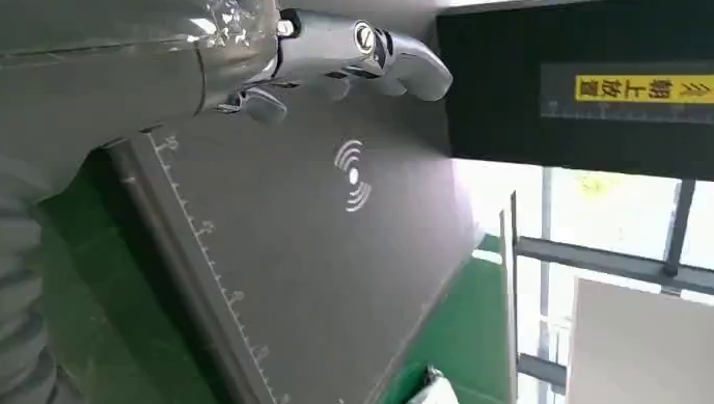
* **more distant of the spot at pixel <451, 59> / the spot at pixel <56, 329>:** spot at pixel <451, 59>
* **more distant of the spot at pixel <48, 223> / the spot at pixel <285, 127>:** spot at pixel <285, 127>
